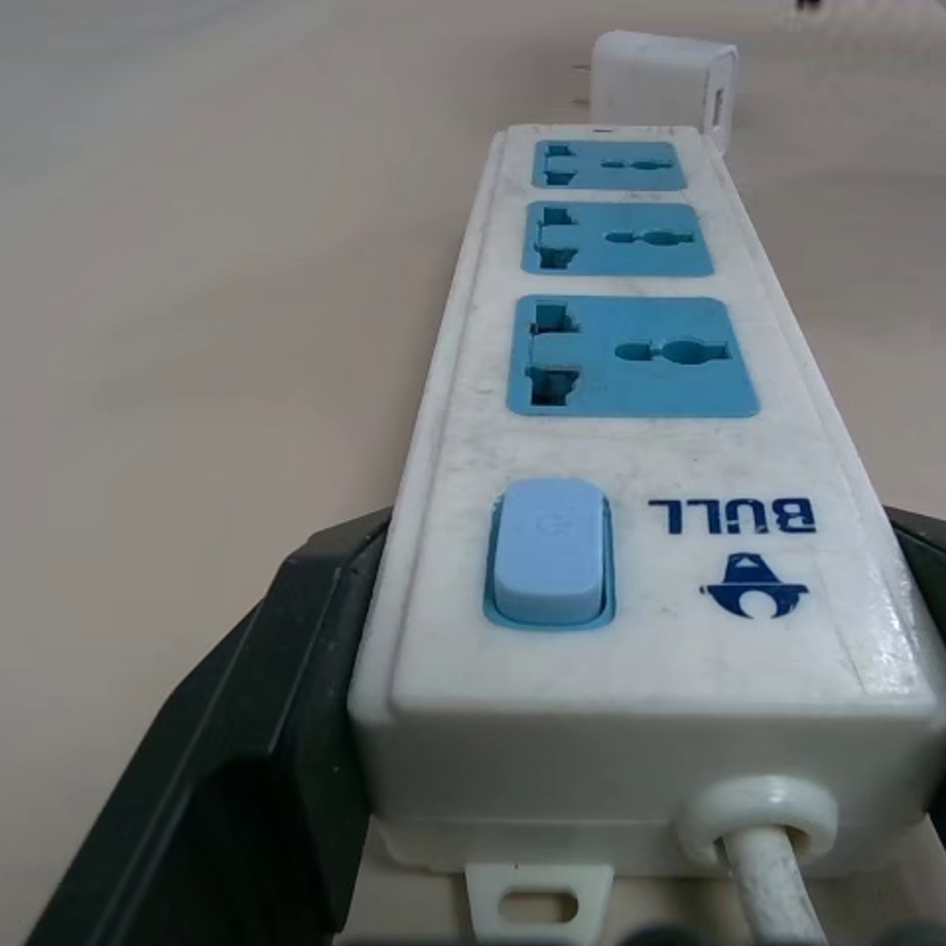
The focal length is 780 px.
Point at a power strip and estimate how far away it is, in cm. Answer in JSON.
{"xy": [639, 452], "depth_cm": 9.3}
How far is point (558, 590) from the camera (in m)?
0.072
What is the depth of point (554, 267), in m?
0.142
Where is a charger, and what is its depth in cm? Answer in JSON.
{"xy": [665, 81], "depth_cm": 25.0}
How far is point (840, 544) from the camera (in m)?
0.080
